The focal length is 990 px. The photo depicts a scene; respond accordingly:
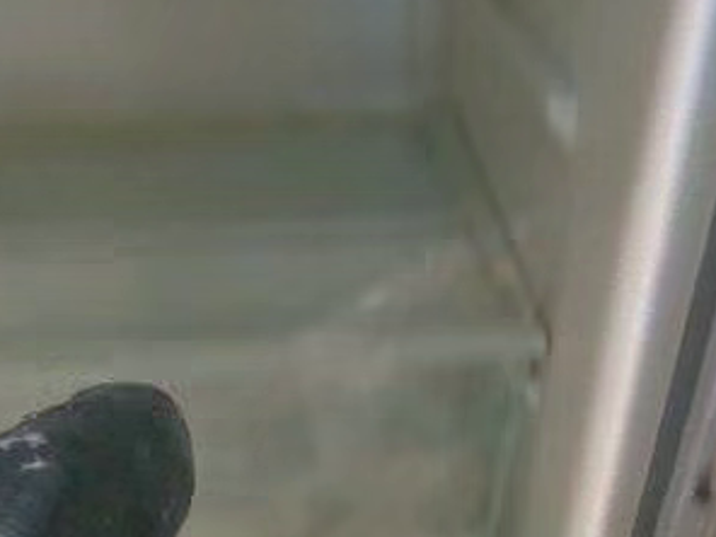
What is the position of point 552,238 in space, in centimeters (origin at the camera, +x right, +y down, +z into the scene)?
(8.1, -1.2, 40.8)

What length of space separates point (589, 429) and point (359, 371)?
0.359 feet

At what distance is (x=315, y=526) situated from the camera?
19.45 inches

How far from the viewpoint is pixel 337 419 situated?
452mm

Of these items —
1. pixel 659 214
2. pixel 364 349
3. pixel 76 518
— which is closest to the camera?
pixel 76 518

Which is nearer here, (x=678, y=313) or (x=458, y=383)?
(x=678, y=313)

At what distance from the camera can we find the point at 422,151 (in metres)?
0.596

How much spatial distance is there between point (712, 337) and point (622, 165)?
0.067 m

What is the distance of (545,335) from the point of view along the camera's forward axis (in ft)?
1.383

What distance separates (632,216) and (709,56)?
0.065m

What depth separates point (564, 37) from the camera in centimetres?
38.0

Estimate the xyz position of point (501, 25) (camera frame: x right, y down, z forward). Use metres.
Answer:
(0.067, -0.112, 0.466)

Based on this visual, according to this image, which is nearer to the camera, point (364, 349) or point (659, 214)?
point (659, 214)

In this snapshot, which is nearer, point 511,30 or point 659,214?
point 659,214

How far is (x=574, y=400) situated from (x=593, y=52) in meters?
0.137

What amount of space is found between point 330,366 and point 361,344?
18 mm

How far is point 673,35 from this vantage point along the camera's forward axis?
286 mm

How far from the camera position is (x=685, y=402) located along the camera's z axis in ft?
1.033

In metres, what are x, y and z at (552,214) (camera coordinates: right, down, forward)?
(0.081, -0.022, 0.406)

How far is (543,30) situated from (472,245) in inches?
5.10

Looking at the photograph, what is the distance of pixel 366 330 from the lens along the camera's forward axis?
1.415 feet

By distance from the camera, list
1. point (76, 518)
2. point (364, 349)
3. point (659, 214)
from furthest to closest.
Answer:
point (364, 349) → point (659, 214) → point (76, 518)

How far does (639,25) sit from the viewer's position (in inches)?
12.14
